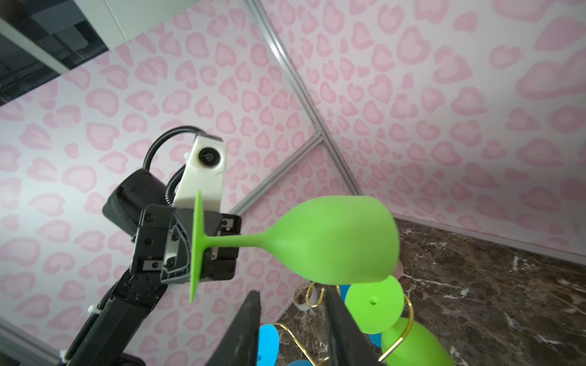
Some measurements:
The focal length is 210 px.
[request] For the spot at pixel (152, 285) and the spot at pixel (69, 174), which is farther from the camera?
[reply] The spot at pixel (69, 174)
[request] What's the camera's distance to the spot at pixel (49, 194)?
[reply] 20.6 inches
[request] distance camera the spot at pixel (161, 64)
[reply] 23.7 inches
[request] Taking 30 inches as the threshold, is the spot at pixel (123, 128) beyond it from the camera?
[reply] No
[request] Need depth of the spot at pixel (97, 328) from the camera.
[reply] 11.4 inches
